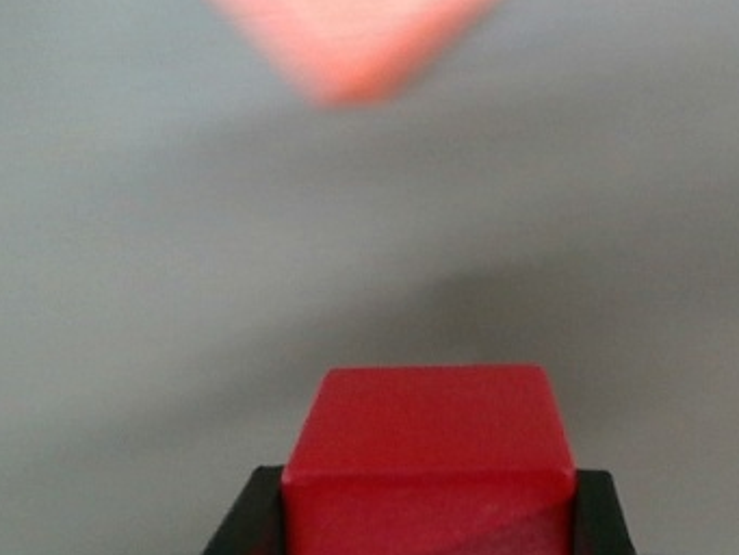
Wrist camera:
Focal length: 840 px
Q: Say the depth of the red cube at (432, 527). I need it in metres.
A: Around 0.147 metres.
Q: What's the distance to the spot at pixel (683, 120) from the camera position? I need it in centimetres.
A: Approximately 27.5 centimetres.
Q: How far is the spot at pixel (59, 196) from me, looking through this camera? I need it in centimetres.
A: 29.0 centimetres, roughly.
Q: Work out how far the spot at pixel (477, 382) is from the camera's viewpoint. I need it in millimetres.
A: The depth is 180 millimetres.
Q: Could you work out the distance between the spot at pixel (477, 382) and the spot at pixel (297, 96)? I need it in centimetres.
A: approx 13.6 centimetres
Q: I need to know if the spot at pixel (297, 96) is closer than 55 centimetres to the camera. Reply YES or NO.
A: YES
